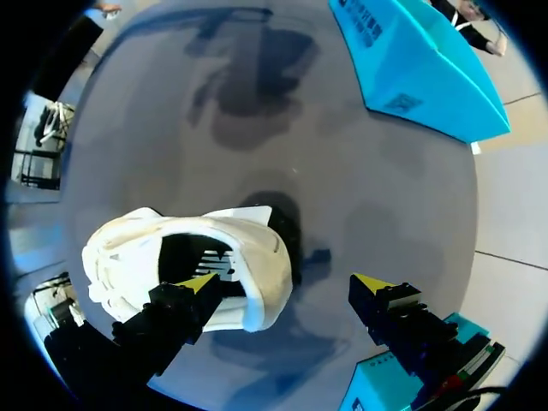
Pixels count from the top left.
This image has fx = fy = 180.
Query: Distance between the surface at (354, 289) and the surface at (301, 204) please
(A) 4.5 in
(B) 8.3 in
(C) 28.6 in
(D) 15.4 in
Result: A
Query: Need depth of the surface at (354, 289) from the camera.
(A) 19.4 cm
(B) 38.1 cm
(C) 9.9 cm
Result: C
